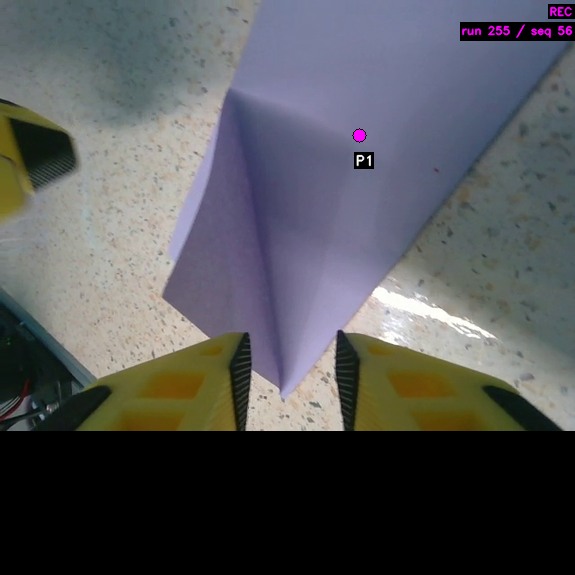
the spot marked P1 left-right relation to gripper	right
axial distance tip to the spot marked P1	0.05 m
